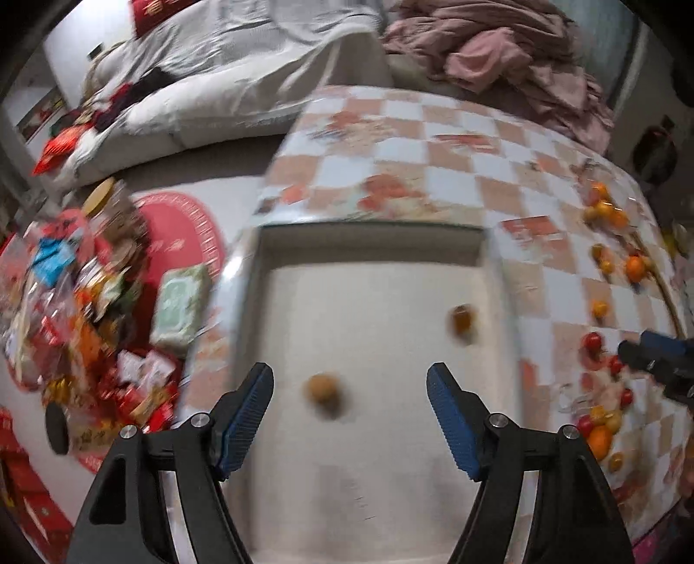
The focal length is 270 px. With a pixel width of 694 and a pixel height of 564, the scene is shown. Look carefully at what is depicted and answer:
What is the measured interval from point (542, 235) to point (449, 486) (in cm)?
28.2

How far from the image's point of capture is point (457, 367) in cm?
19.6

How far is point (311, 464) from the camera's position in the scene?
0.168 m

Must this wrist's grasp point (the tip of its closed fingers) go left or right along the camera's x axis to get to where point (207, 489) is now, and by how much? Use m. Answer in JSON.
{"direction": "left", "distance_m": 0.034}

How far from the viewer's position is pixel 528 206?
26.9 centimetres

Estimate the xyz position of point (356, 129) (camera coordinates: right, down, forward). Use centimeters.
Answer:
(1.0, -24.2, 33.5)

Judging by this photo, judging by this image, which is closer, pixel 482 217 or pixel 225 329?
pixel 225 329

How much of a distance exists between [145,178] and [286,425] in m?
1.764

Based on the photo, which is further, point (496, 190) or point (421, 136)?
point (421, 136)

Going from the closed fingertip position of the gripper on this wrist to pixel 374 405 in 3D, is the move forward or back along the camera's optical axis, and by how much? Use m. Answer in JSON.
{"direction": "forward", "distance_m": 0.055}

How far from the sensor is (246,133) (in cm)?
93.9

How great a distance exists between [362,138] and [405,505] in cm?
41.3

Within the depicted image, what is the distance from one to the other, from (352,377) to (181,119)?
1304mm

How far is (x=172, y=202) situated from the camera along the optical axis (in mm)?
568

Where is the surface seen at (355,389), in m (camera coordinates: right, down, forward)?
(0.004, 0.069, 0.191)

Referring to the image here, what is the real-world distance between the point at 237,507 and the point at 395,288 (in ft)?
0.726

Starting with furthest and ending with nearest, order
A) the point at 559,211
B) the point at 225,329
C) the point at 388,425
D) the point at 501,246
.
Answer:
the point at 559,211 → the point at 501,246 → the point at 225,329 → the point at 388,425

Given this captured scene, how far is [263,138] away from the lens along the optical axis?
3.864 feet

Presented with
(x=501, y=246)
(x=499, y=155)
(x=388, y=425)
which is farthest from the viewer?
(x=499, y=155)

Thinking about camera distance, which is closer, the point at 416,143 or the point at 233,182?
the point at 416,143

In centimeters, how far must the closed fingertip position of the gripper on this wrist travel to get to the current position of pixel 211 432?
7.7

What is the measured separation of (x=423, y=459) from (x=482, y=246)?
19.1cm

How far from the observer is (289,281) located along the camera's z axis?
0.763 feet

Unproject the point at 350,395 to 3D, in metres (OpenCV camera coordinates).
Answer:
(0.001, 0.074, 0.190)

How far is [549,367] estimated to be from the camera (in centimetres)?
19.1

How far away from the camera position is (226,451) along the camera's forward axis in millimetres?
62

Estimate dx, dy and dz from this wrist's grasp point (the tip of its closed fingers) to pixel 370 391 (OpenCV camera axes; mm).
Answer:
(15, 36, 60)
